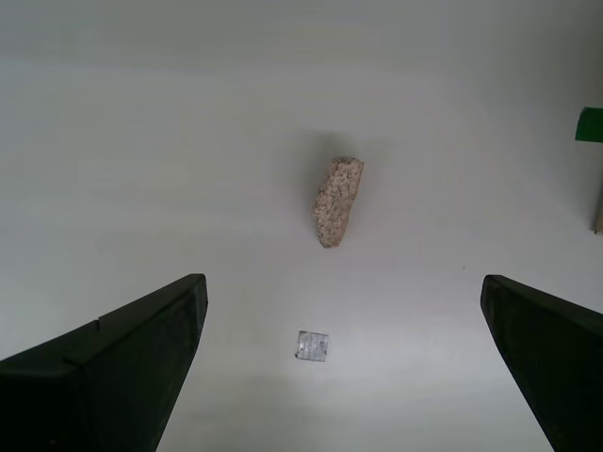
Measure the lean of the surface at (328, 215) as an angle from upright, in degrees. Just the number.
51
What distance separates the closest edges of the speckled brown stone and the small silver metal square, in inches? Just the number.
3.0
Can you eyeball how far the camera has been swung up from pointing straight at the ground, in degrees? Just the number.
8
